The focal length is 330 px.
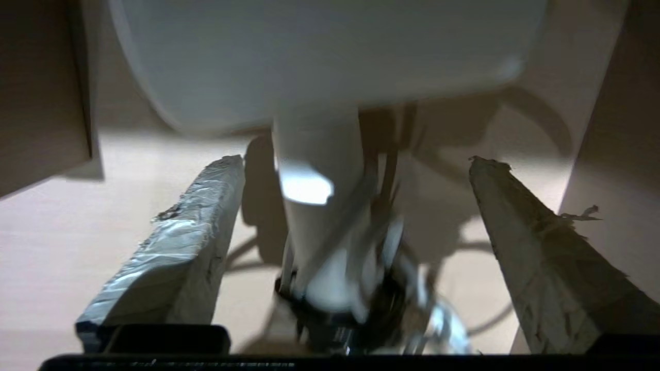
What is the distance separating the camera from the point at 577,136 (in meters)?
0.28

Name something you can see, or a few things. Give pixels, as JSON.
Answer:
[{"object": "white handle", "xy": [314, 206]}]

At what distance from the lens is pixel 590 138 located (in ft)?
0.90
